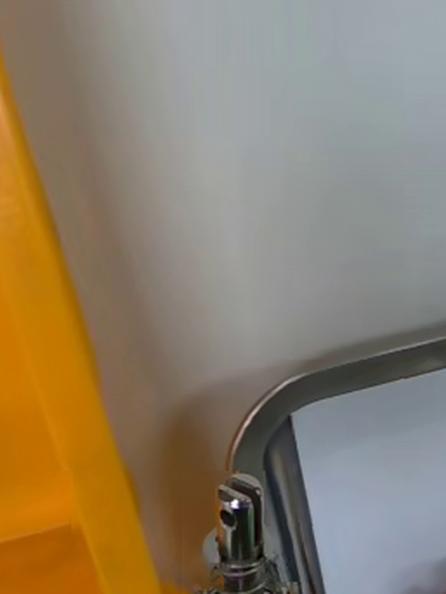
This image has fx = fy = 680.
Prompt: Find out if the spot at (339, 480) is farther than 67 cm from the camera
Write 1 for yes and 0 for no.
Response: 0

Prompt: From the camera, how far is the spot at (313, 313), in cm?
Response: ~26.0 cm

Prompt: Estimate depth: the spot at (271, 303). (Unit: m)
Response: ~0.257 m

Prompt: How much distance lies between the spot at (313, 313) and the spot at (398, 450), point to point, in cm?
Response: ~6.9 cm

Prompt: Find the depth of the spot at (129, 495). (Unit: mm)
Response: ~194 mm

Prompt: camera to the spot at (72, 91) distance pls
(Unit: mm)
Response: ~235 mm

